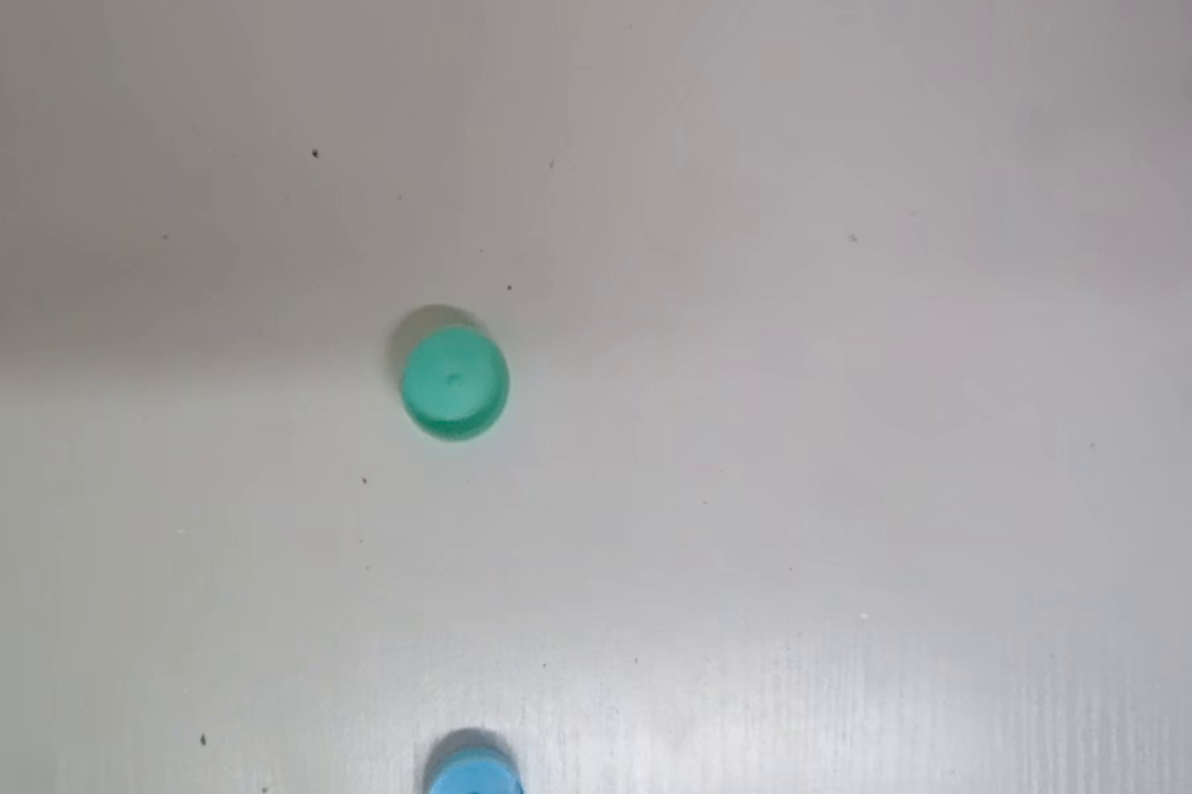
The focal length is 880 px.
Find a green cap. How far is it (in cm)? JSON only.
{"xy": [457, 364], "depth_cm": 21.8}
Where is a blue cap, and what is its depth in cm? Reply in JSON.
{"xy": [474, 792], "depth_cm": 22.5}
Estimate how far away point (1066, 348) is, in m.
0.246
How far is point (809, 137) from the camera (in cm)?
23.0
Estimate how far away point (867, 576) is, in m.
0.241
